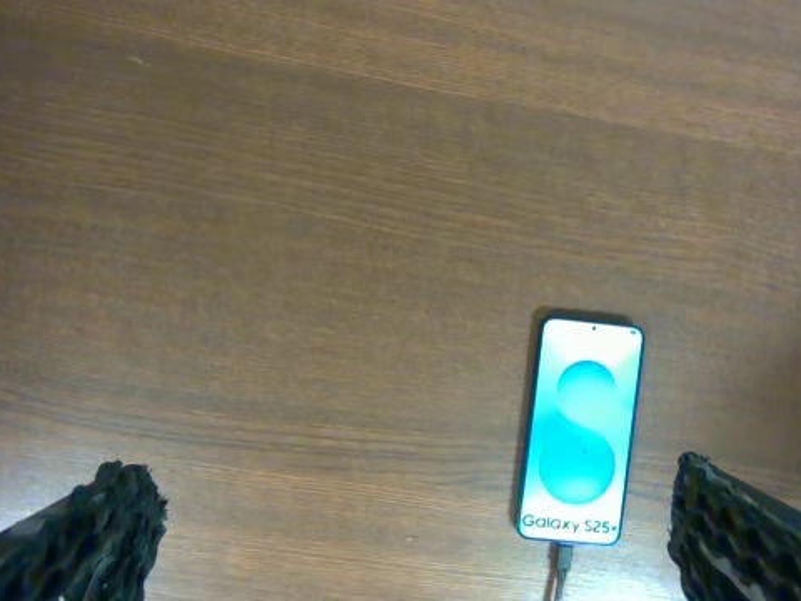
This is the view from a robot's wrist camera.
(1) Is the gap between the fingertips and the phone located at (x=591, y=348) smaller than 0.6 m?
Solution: yes
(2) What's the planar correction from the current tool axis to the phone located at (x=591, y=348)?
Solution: 0.121 m right / 0.125 m down
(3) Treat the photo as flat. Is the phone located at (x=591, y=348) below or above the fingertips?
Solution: above
